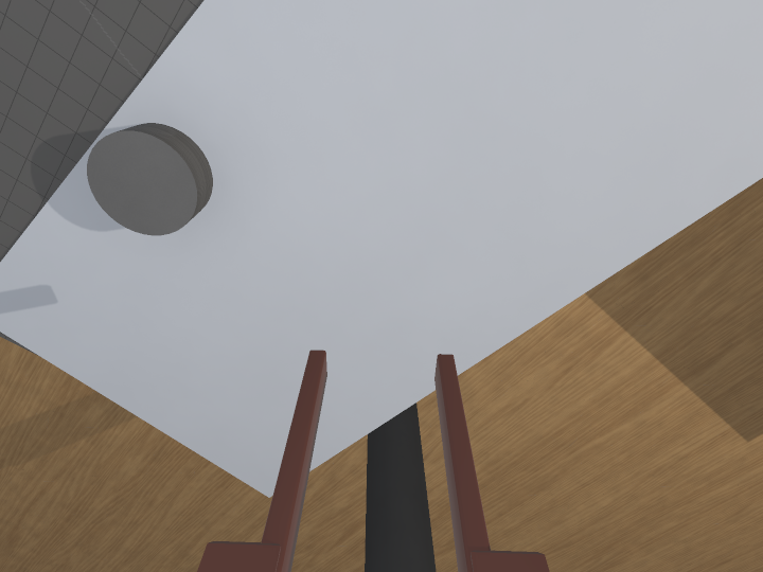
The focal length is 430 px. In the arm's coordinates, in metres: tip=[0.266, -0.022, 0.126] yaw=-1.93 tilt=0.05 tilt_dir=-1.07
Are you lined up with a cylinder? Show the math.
Cylinder: at (149, 178)
Spot straight below the gripper: (378, 231)
Error right in the picture ~ -0.119 m
Error up in the picture ~ 0.036 m
Picture right, in the arm's axes = (cos(yaw), sin(yaw)) = (cos(-1.93), sin(-1.93)) = (-0.352, -0.936)
Picture up, in the arm's axes = (-sin(yaw), cos(yaw)) = (0.936, -0.352)
Move = error right * picture right + error up * picture up = -0.119 * (-0.352, -0.936) + 0.036 * (0.936, -0.352) = (0.076, 0.099) m
Target = tip + move = (0.266, -0.022) + (0.076, 0.099) = (0.342, 0.077) m
Length of the move = sqrt(0.076**2 + 0.099**2) = 0.125 m
Lined up (within 0.02 m)? 0.125 >= 0.02, so no
